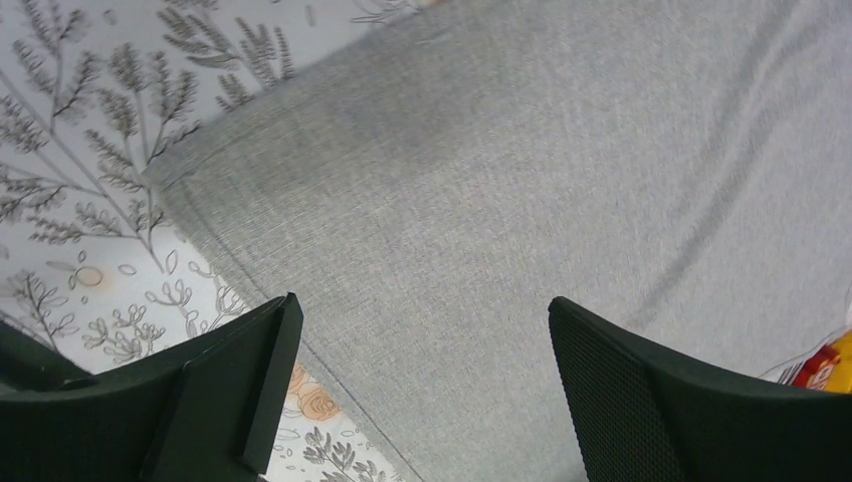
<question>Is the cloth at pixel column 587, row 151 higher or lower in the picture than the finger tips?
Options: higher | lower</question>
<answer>higher</answer>
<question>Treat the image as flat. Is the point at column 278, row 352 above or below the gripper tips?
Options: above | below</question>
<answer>below</answer>
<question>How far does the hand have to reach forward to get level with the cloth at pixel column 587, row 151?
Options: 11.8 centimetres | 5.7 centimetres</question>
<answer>11.8 centimetres</answer>
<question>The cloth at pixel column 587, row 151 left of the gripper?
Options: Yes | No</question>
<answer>No</answer>
